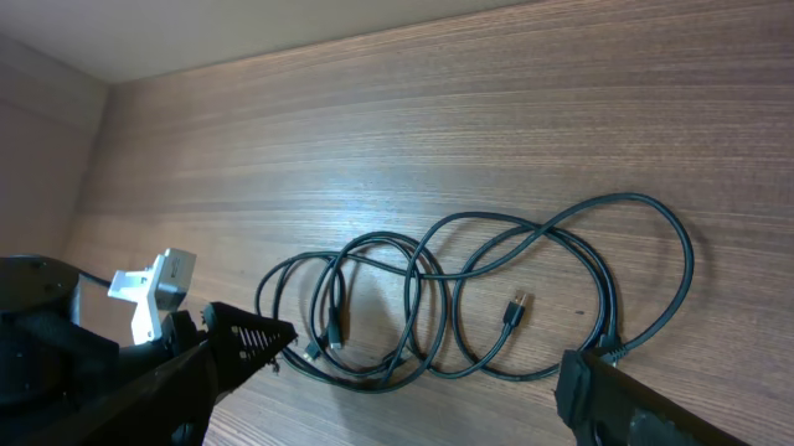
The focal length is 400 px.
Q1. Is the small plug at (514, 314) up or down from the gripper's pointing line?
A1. down

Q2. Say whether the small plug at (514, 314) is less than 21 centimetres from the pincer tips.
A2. no

